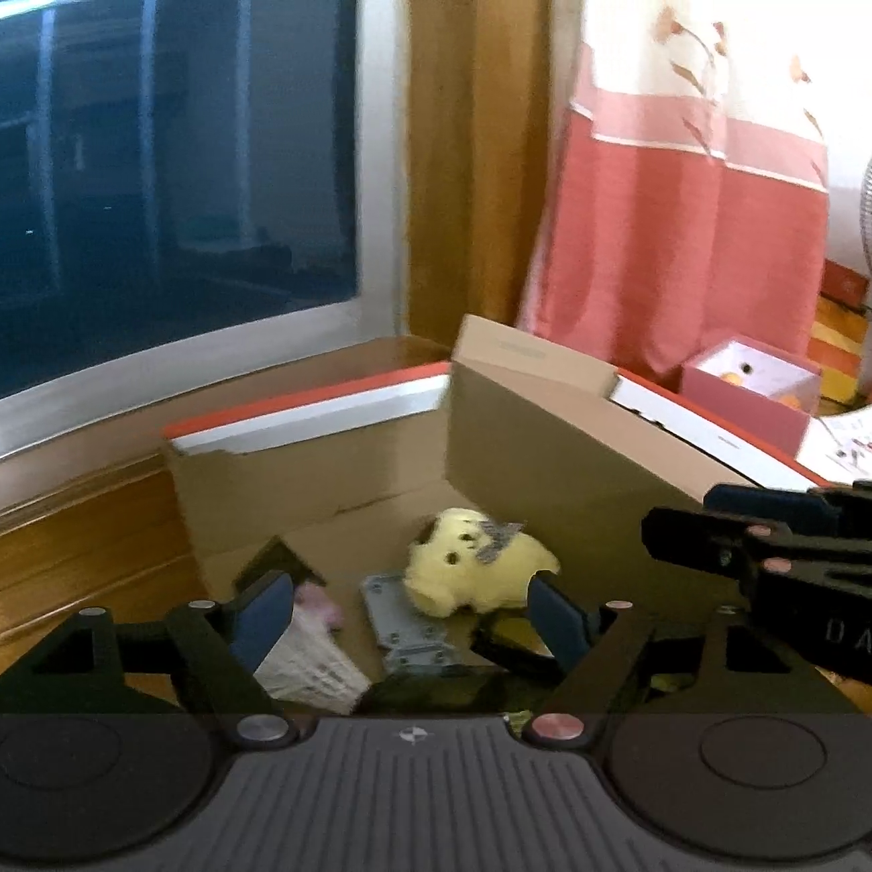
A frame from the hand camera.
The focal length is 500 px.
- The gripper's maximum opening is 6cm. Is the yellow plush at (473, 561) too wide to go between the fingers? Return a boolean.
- true
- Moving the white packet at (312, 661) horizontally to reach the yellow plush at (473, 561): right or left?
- right
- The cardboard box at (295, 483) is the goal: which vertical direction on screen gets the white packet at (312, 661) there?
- up
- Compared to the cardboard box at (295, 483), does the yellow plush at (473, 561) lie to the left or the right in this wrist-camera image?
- right
